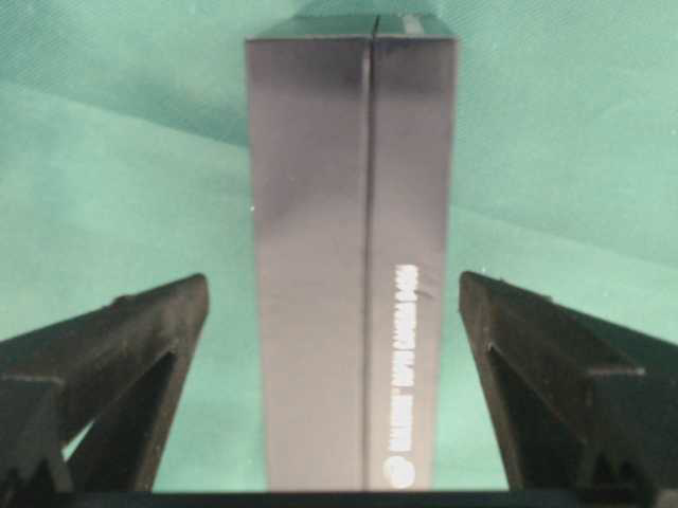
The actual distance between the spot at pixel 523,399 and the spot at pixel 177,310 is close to 6.9 cm.
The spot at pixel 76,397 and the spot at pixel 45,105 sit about 21.2 cm from each other.
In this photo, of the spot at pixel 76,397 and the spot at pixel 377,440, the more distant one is the spot at pixel 377,440.
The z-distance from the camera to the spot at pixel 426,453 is 20.9 cm.
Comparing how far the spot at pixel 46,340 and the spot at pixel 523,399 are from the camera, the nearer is the spot at pixel 46,340.
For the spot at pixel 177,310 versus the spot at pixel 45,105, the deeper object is the spot at pixel 45,105.
